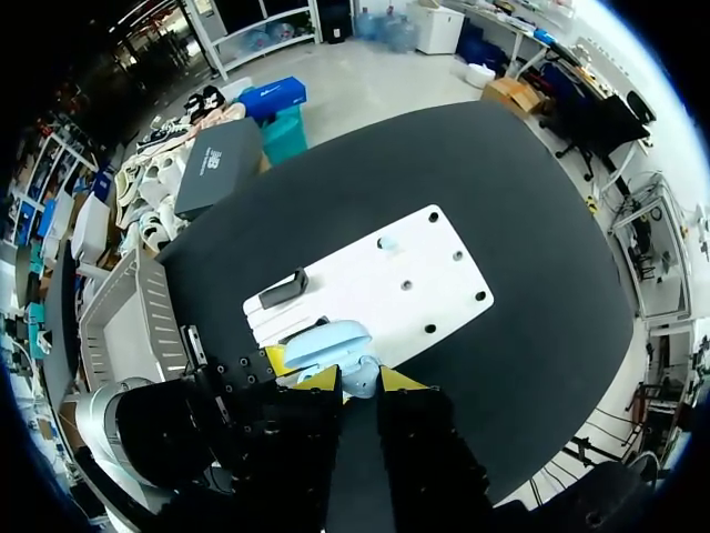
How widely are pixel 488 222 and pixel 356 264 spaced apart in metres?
0.206

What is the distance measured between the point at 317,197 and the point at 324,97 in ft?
5.464

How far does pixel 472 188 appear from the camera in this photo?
12.43 inches

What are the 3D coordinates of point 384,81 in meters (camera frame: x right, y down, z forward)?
(0.200, -1.614, 1.405)

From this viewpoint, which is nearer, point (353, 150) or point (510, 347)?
point (510, 347)

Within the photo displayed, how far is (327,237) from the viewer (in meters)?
0.307

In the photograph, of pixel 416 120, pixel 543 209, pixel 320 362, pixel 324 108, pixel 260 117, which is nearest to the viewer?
pixel 320 362

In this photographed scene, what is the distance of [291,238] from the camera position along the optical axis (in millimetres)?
309

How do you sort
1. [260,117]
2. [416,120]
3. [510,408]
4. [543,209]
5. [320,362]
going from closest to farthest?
1. [320,362]
2. [510,408]
3. [543,209]
4. [416,120]
5. [260,117]

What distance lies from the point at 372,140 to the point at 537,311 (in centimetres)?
37.7

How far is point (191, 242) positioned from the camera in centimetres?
31.9

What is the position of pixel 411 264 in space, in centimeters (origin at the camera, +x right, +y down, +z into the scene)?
(6.4, -1.7, 28.7)

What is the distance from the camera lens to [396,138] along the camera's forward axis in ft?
1.115

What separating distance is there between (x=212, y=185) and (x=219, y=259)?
32.6cm

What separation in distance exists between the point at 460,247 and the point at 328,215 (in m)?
0.184

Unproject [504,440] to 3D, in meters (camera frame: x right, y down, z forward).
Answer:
(0.216, 0.242, 0.238)

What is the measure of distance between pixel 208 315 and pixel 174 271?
11.6 centimetres

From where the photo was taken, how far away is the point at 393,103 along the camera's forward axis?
1333 mm

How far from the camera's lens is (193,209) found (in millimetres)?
474

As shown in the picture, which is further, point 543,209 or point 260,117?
point 260,117

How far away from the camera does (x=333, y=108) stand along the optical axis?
4.394 ft

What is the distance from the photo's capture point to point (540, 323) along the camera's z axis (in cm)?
27.0
